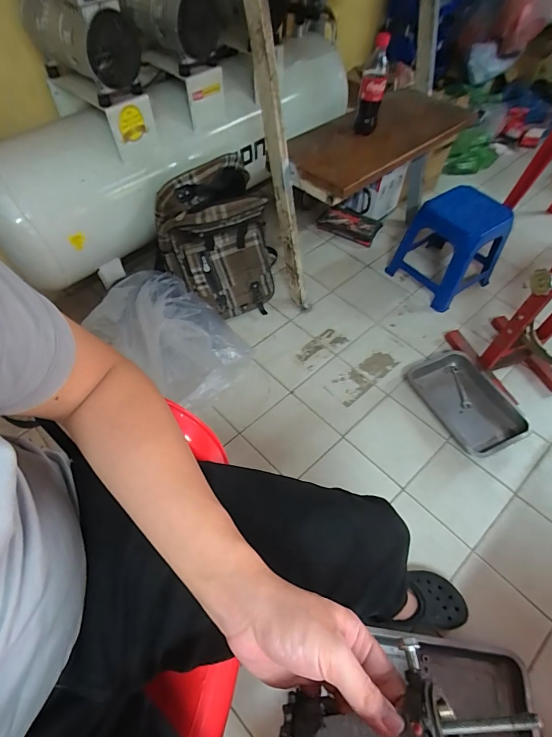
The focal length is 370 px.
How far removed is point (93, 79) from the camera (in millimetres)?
821

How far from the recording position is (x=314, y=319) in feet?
4.021

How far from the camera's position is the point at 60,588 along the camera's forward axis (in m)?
0.263

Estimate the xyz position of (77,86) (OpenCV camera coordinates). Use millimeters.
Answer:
(-434, -600, 874)

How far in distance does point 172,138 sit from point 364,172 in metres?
0.482

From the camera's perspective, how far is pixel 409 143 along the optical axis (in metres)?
0.997

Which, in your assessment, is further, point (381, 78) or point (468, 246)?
point (468, 246)

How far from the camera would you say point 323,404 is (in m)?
1.046

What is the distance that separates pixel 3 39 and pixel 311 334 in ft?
3.150

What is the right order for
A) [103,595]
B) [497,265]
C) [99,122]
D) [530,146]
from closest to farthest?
[103,595] → [99,122] → [497,265] → [530,146]

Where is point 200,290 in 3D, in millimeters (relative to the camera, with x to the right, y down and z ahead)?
(-222, -218, 1115)

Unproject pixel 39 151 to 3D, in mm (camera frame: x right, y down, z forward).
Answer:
(-534, -478, 884)

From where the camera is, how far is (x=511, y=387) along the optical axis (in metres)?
1.061

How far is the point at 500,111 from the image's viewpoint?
1627 millimetres

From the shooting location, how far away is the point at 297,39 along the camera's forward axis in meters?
1.206

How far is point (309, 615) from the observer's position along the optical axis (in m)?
0.222

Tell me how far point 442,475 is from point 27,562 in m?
0.898

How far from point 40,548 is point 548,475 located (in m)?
1.075

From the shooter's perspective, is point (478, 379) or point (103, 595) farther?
point (478, 379)

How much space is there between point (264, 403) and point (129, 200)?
2.070ft

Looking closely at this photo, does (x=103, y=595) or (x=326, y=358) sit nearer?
(x=103, y=595)

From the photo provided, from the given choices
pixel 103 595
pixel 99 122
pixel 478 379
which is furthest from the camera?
pixel 478 379

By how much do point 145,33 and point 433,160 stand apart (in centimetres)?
105.6
